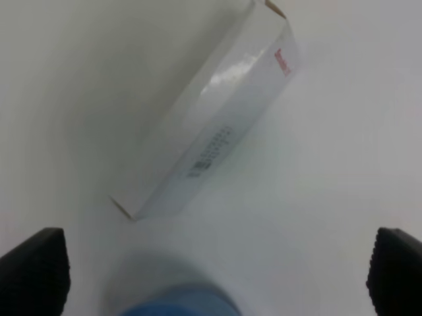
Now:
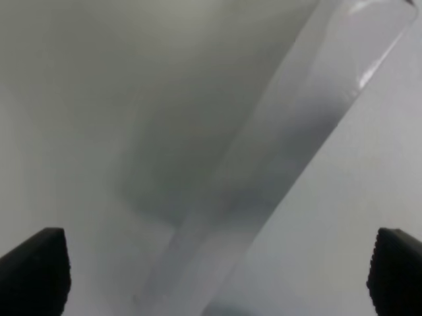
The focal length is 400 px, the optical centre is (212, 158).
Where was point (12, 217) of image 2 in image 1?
[28, 166]
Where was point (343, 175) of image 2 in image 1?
[268, 151]
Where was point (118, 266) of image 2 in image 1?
[98, 212]
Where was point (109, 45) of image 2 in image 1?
[127, 50]
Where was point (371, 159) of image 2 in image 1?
[287, 141]
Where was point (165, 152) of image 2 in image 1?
[150, 125]
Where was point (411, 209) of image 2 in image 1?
[312, 180]
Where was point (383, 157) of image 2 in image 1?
[295, 140]
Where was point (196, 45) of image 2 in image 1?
[183, 55]
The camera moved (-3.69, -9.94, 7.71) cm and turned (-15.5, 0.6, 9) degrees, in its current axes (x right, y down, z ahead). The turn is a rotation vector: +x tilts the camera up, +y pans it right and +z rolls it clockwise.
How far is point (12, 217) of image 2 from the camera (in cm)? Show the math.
Same point in image 1: (28, 166)
Lens distortion: small
Without the rotation = (28, 166) rotated by (15.5, -0.6, -9) degrees = (14, 86)
Shift in y = 86 − 217 = -131 px
Pixels from centre = 86 − 158 = -72 px
Depth = (focal length × move down − pixels from centre × move ahead) / shift = (400 × (-9.94) − (-72) × 7.71) / (-131) = (-3976 − (-555.12)) / (-131) = -3420.88 / (-131) = 26.1 cm
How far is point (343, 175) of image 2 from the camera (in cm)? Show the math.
Same point in image 1: (268, 151)
Lens distortion: small
Without the rotation = (268, 151) rotated by (15.5, -0.6, -9) degrees = (256, 31)
Shift in y = 31 − 175 = -144 px
Pixels from centre = 31 − 158 = -127 px
Depth = (focal length × move down − pixels from centre × move ahead) / shift = (400 × (-9.94) − (-127) × 7.71) / (-144) = (-3976 − (-979.17)) / (-144) = -2996.83 / (-144) = 20.8 cm
